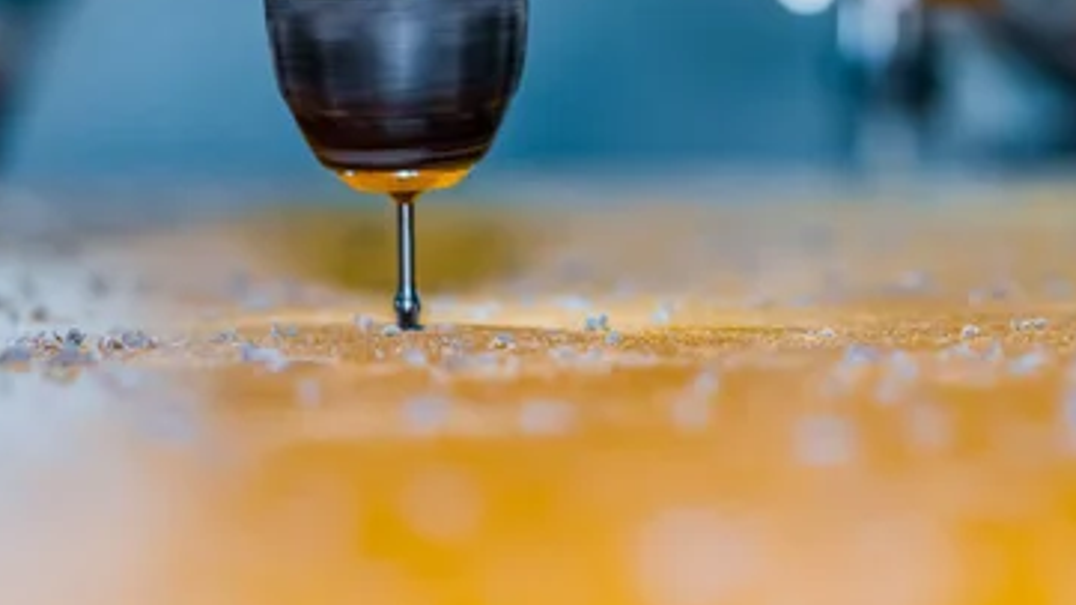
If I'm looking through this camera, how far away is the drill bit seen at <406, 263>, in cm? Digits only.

65.2

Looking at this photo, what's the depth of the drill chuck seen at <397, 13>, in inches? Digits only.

23.4

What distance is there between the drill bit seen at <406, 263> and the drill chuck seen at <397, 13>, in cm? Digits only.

7.3

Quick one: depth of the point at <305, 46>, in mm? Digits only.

598

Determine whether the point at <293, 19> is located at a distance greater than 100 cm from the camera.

no

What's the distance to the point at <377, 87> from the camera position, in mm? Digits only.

595

